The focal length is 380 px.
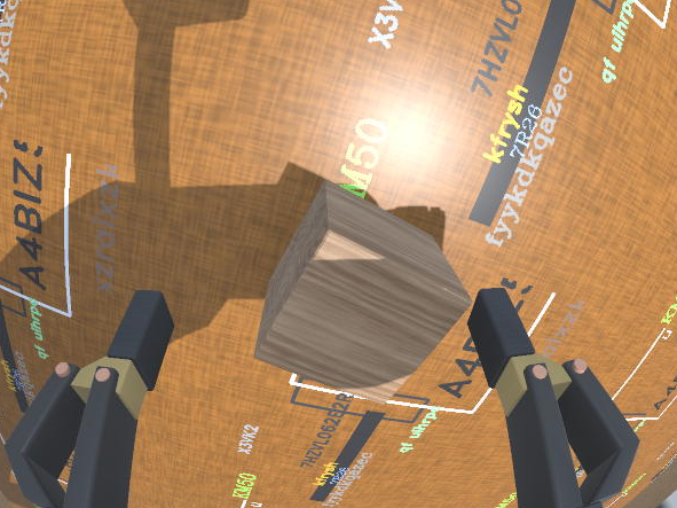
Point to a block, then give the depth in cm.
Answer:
[357, 298], 12.6 cm

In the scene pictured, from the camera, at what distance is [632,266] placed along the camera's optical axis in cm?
19.8

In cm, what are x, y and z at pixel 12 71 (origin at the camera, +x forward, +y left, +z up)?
(12.8, 16.5, 9.2)

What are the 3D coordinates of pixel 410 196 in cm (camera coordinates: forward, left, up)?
(17.2, -3.3, 2.6)

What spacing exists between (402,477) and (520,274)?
0.199 meters

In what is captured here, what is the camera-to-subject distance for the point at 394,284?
12.4 centimetres

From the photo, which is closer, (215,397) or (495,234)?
(495,234)

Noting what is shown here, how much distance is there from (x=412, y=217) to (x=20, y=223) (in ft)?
0.711

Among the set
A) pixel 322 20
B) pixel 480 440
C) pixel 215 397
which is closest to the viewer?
pixel 322 20

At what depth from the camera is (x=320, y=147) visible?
160 millimetres

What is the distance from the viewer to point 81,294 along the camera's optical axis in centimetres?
18.8

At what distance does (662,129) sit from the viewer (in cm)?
15.8

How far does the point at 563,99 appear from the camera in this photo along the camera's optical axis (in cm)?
15.2

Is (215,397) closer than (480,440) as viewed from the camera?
Yes

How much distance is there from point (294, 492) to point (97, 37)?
0.347 m

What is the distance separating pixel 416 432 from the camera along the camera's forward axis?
25.0cm

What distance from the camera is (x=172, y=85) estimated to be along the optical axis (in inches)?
5.63

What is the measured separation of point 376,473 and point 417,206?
22.1 centimetres
